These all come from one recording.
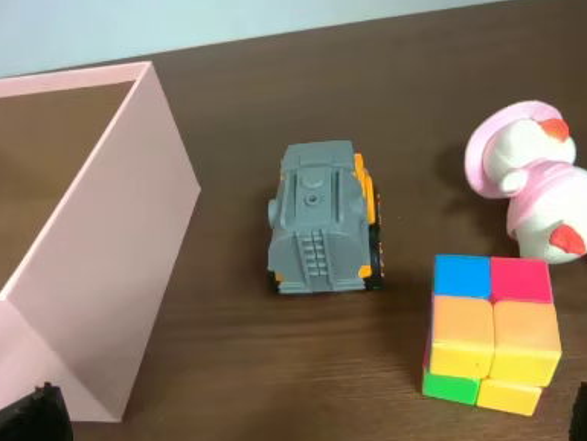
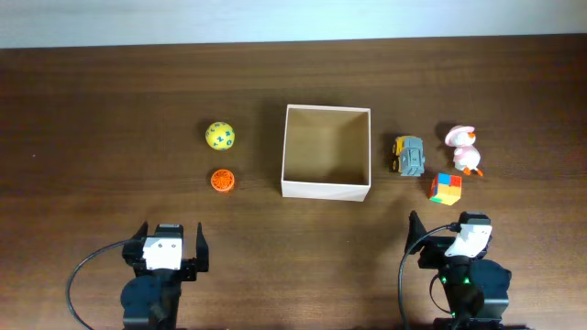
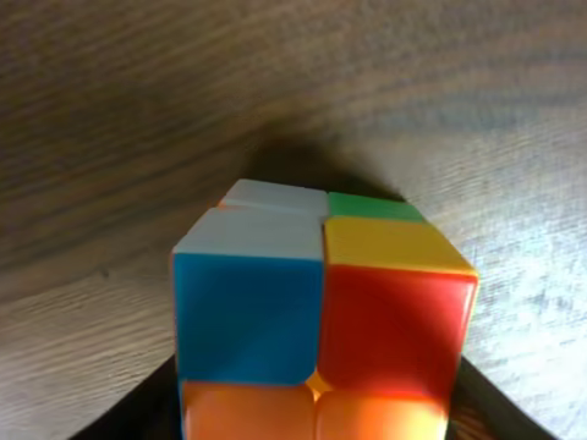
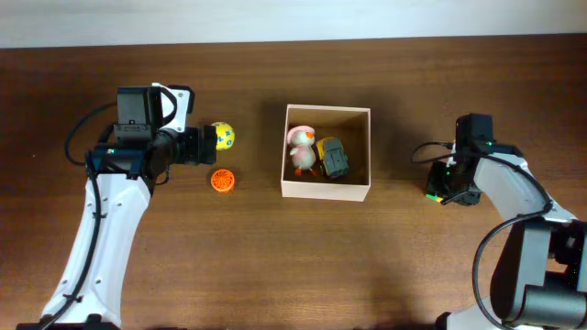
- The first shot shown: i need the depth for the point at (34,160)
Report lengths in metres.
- 0.367m.
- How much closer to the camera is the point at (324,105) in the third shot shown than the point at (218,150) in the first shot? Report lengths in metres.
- 0.313m.
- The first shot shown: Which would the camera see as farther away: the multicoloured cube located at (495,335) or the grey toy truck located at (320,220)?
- The grey toy truck.
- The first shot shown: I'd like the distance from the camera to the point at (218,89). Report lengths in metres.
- 0.502m.
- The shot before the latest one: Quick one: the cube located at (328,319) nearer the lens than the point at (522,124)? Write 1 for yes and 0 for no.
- 1
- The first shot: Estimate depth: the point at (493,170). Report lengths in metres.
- 0.304m.
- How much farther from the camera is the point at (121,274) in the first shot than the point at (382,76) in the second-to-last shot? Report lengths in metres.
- 0.158m.
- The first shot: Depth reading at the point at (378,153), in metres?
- 0.379m.
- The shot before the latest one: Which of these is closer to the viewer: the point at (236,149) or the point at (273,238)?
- The point at (273,238).
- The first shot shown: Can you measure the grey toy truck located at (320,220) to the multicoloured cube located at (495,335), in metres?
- 0.091m.
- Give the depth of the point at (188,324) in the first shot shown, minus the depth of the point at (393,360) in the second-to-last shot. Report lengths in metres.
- 0.218m.
